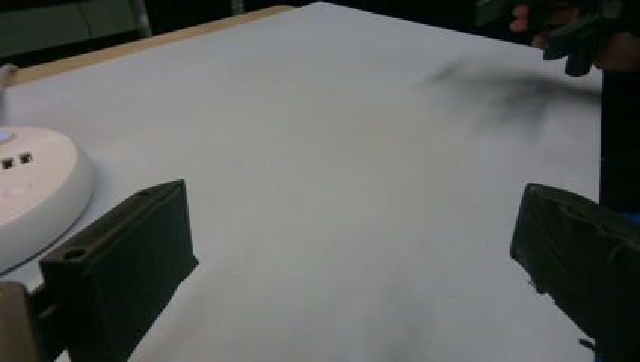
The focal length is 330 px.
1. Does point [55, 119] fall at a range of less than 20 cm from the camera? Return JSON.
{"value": false}
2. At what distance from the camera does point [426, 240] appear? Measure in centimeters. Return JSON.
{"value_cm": 20.7}
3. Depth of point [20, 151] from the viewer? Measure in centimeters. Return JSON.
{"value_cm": 20.1}
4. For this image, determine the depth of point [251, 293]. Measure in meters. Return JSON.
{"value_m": 0.171}
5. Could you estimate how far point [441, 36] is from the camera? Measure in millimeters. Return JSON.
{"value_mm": 528}
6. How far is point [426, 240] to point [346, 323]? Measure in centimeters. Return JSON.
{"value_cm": 7.7}
